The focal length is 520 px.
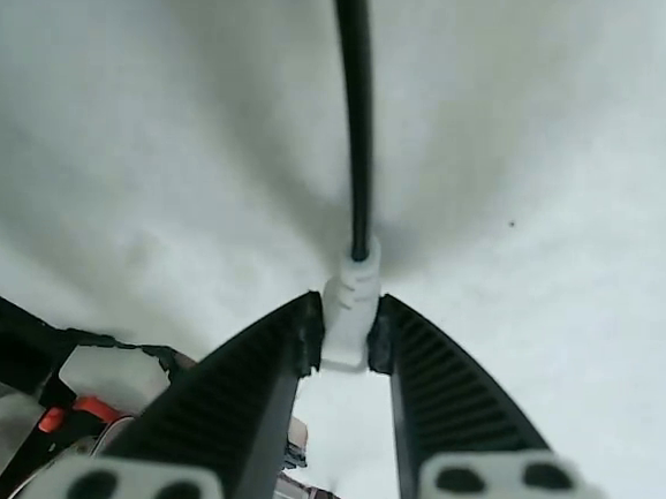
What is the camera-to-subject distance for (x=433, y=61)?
0.081 metres

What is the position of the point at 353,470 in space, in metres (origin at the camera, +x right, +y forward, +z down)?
(0.010, 0.262, 0.111)

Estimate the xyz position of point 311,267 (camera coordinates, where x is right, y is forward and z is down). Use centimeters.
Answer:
(-0.6, 13.5, 0.5)

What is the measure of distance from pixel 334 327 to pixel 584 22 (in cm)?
8.3

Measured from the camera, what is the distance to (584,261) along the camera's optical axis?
101mm

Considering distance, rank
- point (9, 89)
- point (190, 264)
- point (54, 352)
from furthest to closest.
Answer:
1. point (54, 352)
2. point (190, 264)
3. point (9, 89)

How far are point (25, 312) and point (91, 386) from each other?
0.044m

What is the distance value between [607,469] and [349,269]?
115 mm

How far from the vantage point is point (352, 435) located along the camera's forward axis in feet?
0.722

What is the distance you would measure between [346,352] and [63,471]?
2.63 inches

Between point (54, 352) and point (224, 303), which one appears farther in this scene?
point (54, 352)

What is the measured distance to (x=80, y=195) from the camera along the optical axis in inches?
5.85

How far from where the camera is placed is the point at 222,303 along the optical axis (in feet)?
0.550

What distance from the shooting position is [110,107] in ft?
0.383

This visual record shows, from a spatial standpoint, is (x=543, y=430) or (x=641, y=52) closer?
(x=641, y=52)

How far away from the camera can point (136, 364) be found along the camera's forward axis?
0.730ft

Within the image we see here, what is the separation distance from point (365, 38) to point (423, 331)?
6.1 cm

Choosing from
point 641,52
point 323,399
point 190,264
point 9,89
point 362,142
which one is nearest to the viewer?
point 641,52

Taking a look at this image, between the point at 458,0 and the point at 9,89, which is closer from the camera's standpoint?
the point at 458,0

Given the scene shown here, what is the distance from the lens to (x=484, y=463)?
78mm

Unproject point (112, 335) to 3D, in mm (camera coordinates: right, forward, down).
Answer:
(-94, 226, 37)

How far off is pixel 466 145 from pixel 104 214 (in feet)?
0.355

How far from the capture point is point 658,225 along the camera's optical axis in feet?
0.290
